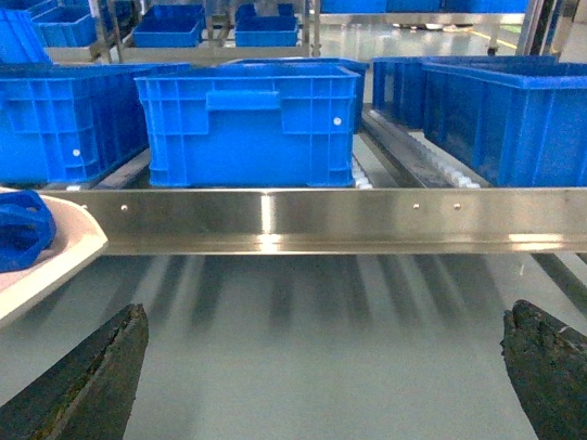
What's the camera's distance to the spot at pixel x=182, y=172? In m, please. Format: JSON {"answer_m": 0.643}
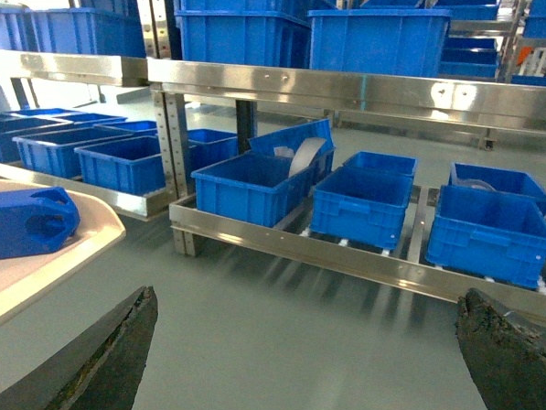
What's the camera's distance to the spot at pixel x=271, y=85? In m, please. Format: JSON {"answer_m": 1.061}
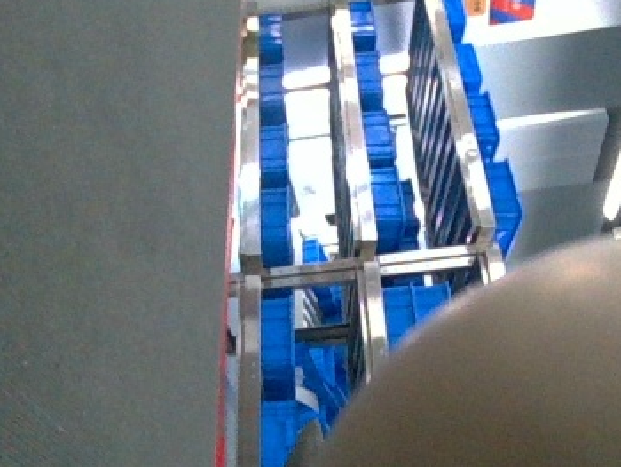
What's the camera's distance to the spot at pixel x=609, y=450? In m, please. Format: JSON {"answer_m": 0.061}
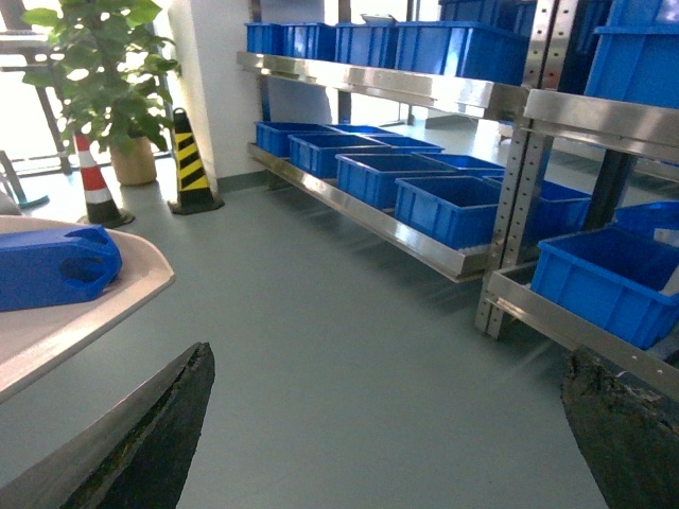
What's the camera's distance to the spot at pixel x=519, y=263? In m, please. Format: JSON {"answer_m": 1.462}
